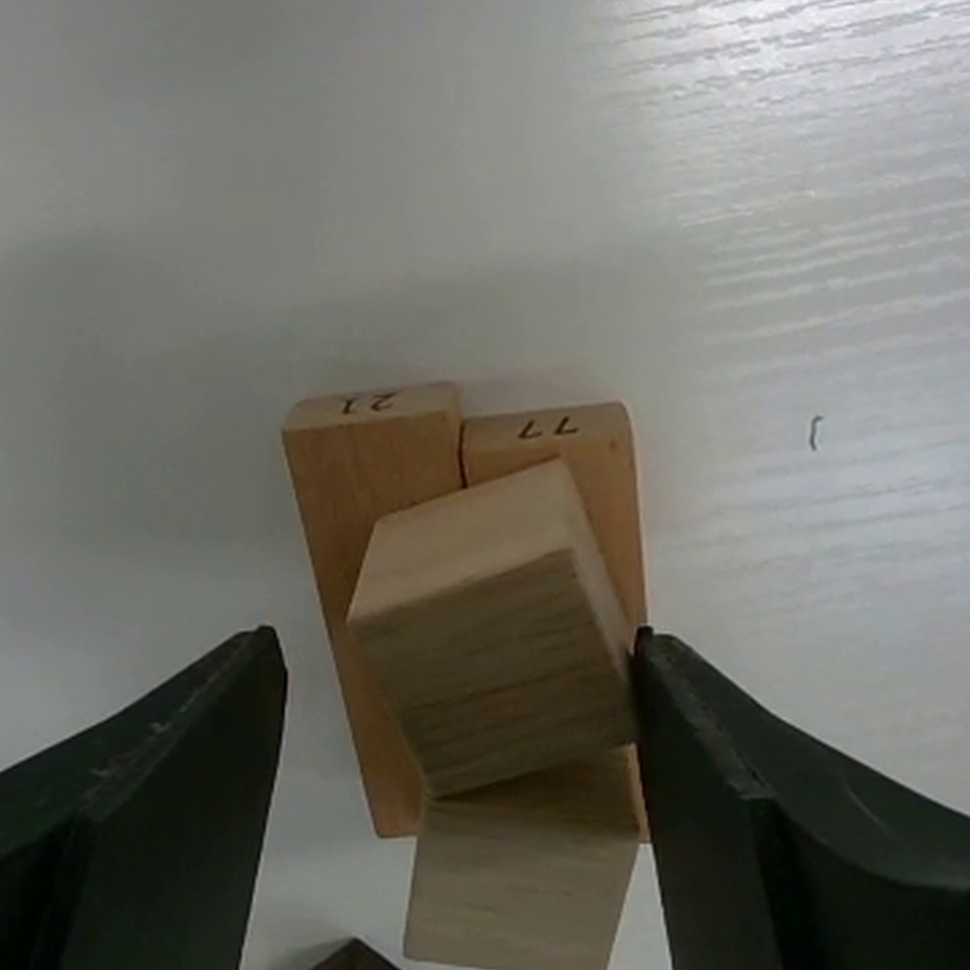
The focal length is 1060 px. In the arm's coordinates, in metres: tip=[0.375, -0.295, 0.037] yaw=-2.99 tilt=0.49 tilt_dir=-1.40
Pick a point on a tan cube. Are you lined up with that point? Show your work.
Tan cube: pixel (485, 622)
Where the gripper would land: (451, 653)
Error right in the picture: about 0.005 m
Error up in the picture: about 0.013 m
Picture right, in the arm's axes = (cos(yaw), sin(yaw)) = (cos(-2.99), sin(-2.99)) = (-0.989, -0.151)
Picture up, in the arm's axes = (-sin(yaw), cos(yaw)) = (0.151, -0.989)
Move = error right * picture right + error up * picture up = 0.005 * (-0.989, -0.151) + 0.013 * (0.151, -0.989) = (-0.003, -0.014) m
New position = tip + move = (0.375, -0.295) + (-0.003, -0.014) = (0.372, -0.309) m
Distance to move = sqrt((-0.003)^2 + (-0.014)^2) = 0.014 m
Lined up (within 0.02 m)? 0.014 < 0.02, so yes
